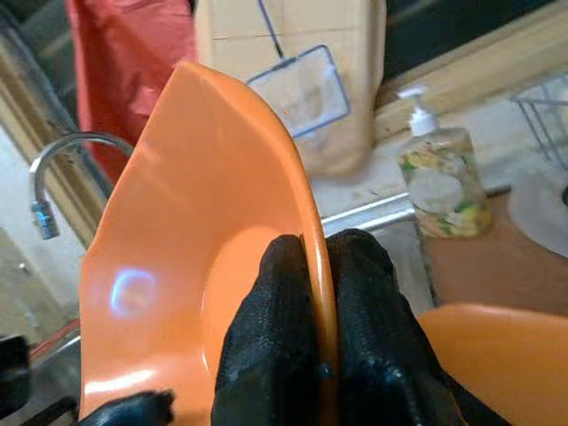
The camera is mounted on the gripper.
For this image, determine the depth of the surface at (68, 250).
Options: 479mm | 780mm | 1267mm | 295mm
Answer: 780mm
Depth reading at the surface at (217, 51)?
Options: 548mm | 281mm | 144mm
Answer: 548mm
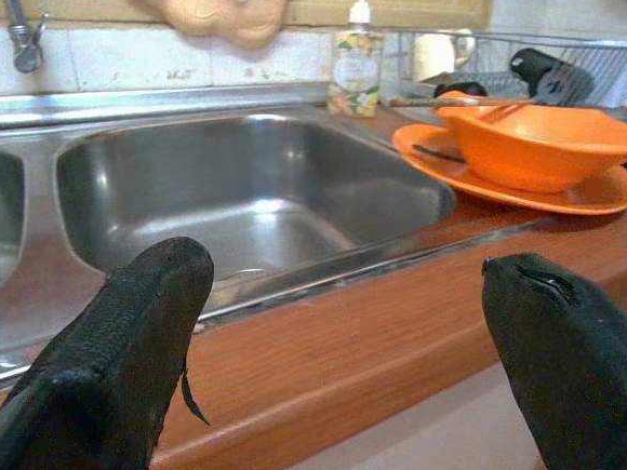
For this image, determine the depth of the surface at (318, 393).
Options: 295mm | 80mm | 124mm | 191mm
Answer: 191mm
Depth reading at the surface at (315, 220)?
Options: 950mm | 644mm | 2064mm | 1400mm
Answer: 644mm
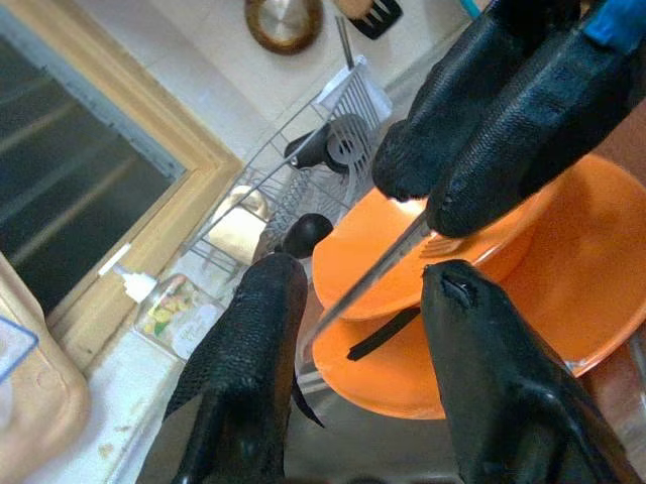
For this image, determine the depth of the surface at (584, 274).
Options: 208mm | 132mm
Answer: 208mm
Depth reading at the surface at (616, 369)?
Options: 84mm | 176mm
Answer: 176mm
